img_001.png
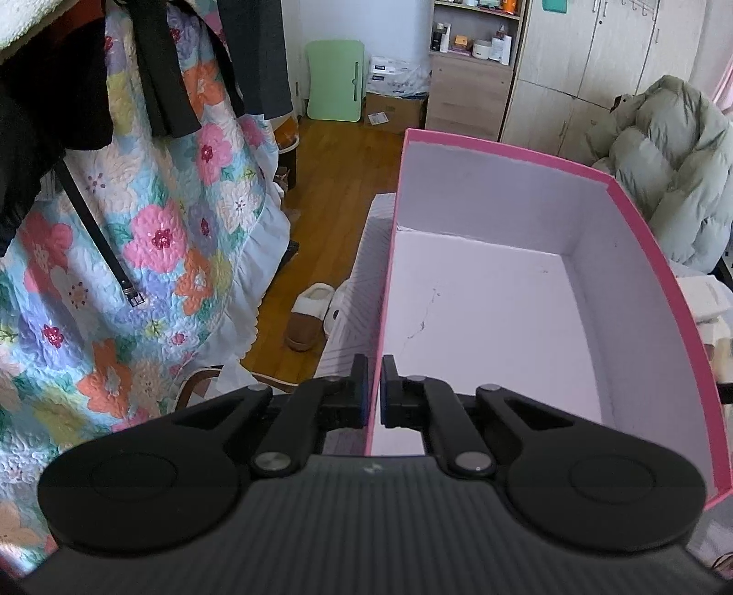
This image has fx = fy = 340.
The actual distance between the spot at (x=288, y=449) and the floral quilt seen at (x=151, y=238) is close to 65.7 centimetres.
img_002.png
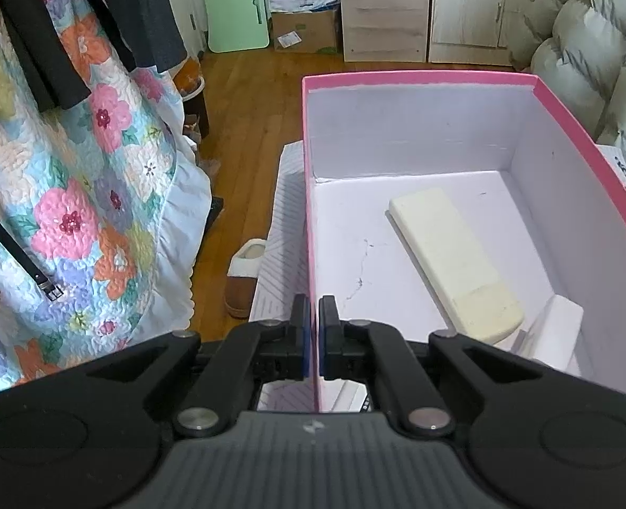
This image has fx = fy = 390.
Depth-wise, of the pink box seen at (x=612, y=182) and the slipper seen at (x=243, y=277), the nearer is the pink box.
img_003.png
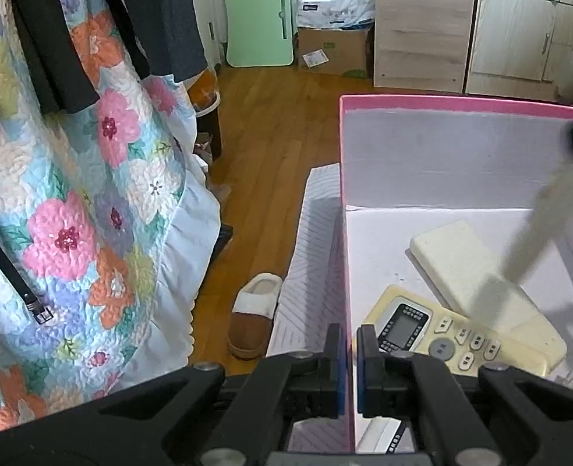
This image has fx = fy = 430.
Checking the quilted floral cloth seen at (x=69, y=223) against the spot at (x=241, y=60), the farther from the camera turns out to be the spot at (x=241, y=60).
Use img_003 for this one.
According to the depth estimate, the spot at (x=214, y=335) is 116.1 centimetres from the camera.
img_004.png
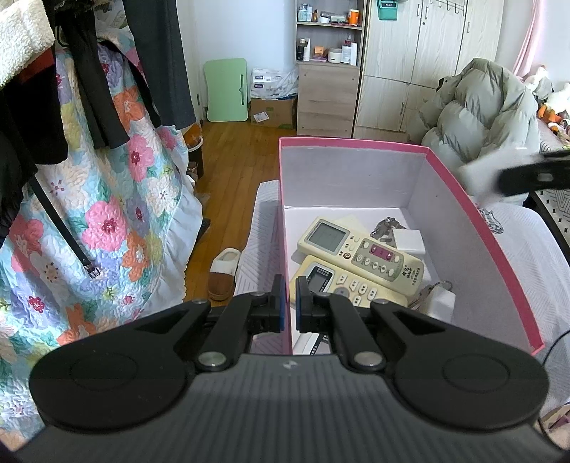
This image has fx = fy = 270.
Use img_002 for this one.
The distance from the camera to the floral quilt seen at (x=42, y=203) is 54.9 centimetres.
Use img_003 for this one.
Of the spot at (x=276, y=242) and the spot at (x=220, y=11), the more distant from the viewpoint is the spot at (x=220, y=11).
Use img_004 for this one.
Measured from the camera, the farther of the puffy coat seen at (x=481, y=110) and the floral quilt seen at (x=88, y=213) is the puffy coat.
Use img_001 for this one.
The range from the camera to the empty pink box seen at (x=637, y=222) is 22.0 centimetres.
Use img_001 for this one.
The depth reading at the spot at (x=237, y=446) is 6.8 centimetres.
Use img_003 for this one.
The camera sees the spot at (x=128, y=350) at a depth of 89.8 centimetres.
